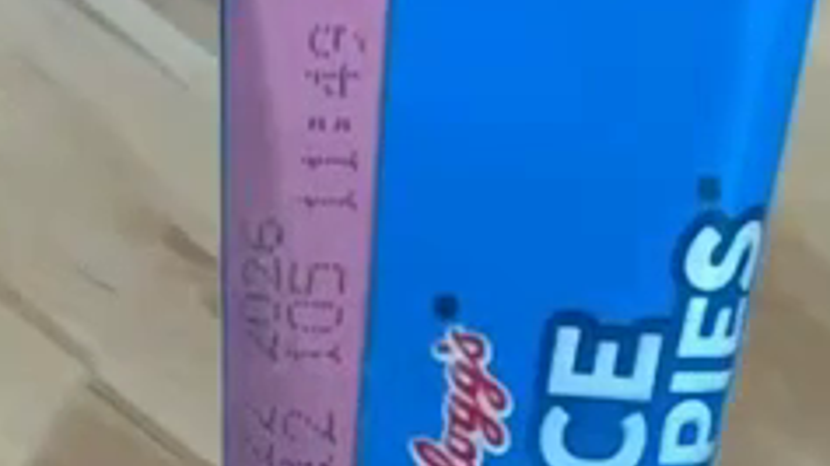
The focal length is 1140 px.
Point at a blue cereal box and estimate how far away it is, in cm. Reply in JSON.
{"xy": [516, 47], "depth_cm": 7.2}
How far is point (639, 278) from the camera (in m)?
0.074
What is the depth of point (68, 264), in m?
0.330
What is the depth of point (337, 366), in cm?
7.7
